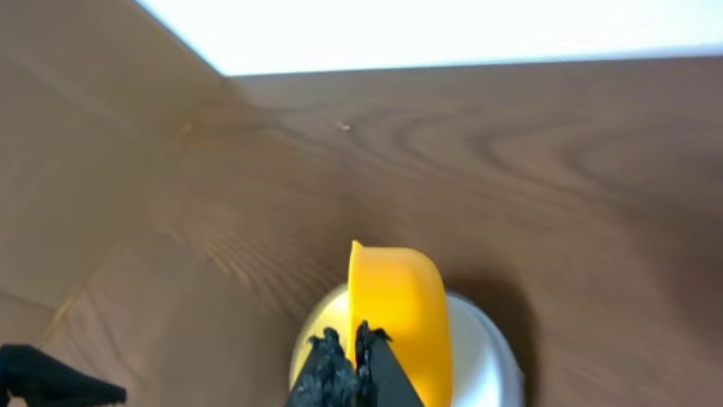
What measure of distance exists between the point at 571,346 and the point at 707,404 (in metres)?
0.07

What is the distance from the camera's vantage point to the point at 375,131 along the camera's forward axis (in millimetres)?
559

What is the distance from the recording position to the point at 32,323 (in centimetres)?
82.1

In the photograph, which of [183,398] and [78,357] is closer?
[183,398]

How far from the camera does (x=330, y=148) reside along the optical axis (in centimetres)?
59.8

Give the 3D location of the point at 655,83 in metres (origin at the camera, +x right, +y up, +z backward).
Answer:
(0.239, 0.097, -0.374)

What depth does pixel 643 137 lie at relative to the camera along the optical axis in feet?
1.17

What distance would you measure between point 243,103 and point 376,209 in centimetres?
47.1

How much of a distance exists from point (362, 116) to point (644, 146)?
32.8cm

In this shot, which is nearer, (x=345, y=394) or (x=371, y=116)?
(x=345, y=394)

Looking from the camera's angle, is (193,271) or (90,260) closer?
(193,271)

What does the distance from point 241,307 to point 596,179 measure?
40.5 centimetres

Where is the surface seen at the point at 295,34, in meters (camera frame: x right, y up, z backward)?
(-0.100, 0.256, -0.671)

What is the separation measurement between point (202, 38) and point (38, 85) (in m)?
0.30

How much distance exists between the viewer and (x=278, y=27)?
677mm

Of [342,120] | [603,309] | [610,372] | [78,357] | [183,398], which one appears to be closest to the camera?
[610,372]

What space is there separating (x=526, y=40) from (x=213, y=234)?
0.49 m

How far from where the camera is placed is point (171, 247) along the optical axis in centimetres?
72.0

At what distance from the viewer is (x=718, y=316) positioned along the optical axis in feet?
0.90

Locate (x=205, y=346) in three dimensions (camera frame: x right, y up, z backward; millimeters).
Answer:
(-195, -178, -540)

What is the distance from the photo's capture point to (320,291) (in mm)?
472

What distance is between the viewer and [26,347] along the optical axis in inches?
11.49

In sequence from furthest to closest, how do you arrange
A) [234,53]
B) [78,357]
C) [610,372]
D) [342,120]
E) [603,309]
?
[234,53] → [78,357] → [342,120] → [603,309] → [610,372]
